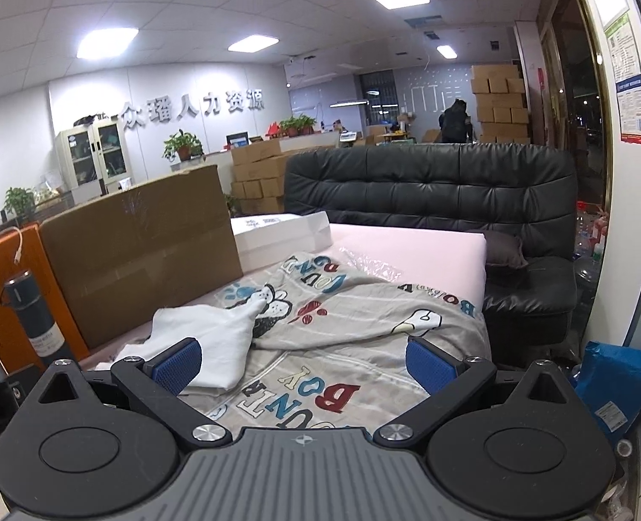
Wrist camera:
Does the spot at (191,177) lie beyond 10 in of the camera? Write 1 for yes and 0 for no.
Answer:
1
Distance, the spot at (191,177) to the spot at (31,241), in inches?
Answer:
They're about 14.6 in apart.
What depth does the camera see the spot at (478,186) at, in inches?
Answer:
Somewhere near 53.4 in.
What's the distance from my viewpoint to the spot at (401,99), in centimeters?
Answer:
I'd say 626.4 cm.
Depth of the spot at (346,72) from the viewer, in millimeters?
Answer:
Approximately 6080 mm.
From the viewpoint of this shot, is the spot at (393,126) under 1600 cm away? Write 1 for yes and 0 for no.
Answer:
1
